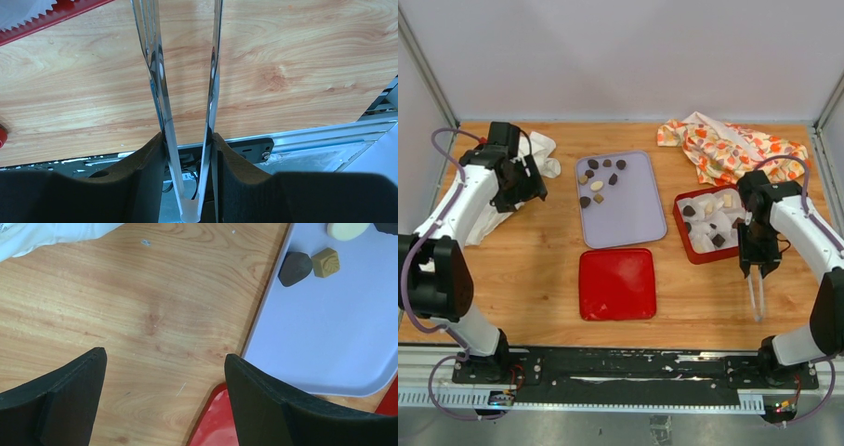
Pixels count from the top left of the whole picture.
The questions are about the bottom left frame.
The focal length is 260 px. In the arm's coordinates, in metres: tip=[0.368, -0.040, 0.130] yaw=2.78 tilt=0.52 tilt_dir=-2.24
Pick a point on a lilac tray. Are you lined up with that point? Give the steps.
Lilac tray: pixel (338, 340)
Going straight down, the gripper lands at: (146, 299)
Error right in the image ≈ 0.235 m
Error up in the image ≈ -0.059 m
Image right, in the arm's axes = (cos(yaw), sin(yaw)) = (cos(2.78), sin(2.78)) = (-0.935, 0.354)
Image up, in the arm's axes = (-sin(yaw), cos(yaw)) = (-0.354, -0.935)
Move = error right × image right + error up × image up = 0.235 × (-0.935, 0.354) + (-0.059) × (-0.354, -0.935) = (-0.199, 0.138) m
Target = tip + move = (0.368, -0.040) + (-0.199, 0.138) = (0.169, 0.098) m
Length of the move = √((-0.199)² + 0.138²) = 0.242 m
Lined up (within 0.02 m)? 0.242 ≥ 0.02, so no
